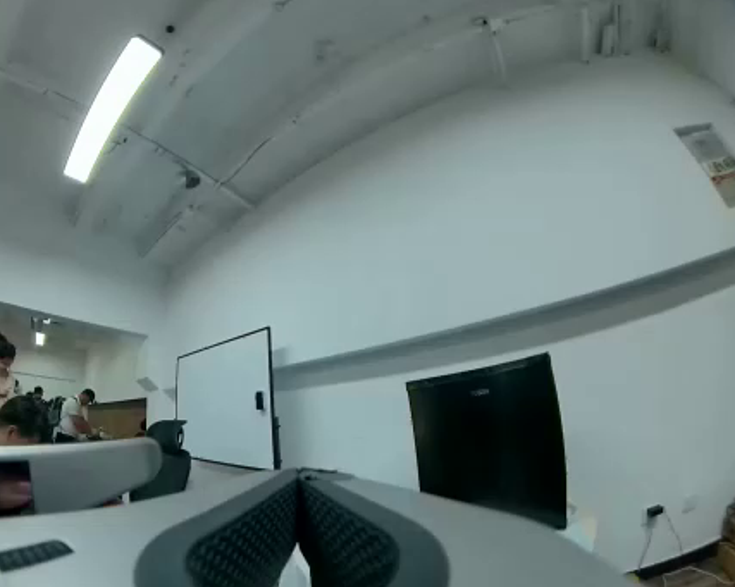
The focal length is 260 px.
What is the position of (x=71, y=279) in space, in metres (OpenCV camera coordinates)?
(-2.865, -0.293, 1.541)

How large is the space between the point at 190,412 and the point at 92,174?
91.18 inches

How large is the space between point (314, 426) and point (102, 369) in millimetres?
5020

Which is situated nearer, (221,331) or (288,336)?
(288,336)

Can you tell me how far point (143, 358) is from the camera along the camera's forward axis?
2164 mm

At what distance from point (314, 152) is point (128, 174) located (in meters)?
1.657

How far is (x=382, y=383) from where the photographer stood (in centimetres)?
142.1

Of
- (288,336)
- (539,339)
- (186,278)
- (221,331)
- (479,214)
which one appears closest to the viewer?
(539,339)

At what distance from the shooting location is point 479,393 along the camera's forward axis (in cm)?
66.5

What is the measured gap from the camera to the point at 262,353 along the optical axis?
1452 millimetres

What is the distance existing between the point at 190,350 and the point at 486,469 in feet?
8.168

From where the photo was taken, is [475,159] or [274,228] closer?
[475,159]

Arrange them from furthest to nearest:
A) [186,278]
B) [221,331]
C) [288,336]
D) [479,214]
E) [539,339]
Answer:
1. [186,278]
2. [221,331]
3. [288,336]
4. [479,214]
5. [539,339]

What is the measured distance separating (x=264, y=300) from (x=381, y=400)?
109.1cm

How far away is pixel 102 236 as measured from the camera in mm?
1976

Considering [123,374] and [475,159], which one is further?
[123,374]

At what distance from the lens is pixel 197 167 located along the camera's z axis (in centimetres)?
169.2

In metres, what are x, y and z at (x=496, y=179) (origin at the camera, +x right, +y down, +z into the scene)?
(0.707, -0.615, 1.375)

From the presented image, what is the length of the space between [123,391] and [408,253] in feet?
14.219

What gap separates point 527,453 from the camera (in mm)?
564

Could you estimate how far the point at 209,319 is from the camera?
203.7 cm

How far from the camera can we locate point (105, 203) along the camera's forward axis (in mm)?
1738

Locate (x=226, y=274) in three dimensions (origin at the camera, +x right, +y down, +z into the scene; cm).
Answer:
(-125.2, -20.7, 211.2)
